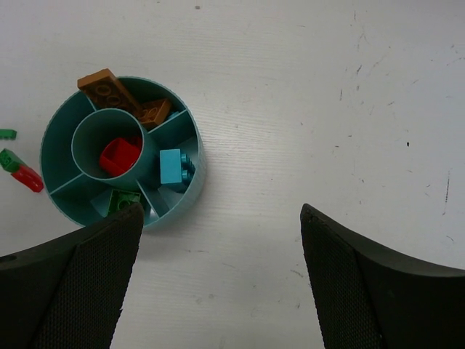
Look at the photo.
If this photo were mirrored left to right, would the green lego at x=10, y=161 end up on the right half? yes
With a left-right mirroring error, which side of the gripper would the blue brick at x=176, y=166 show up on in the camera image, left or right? right
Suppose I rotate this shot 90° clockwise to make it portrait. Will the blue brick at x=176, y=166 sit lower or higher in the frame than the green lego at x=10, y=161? lower
